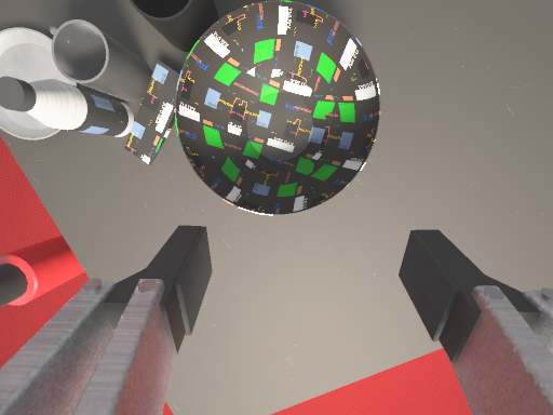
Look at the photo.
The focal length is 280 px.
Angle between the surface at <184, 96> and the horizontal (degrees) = 82
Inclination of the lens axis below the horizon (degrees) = 80
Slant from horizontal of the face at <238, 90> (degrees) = 49
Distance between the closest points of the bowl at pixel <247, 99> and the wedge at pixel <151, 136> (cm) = 5.5
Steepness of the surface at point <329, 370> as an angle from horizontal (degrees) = 0
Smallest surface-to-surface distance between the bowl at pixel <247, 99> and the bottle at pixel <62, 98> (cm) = 11.2
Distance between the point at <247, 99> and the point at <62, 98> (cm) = 21.7
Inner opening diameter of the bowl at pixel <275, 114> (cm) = 22.0
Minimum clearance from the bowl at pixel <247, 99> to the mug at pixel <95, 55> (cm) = 8.9
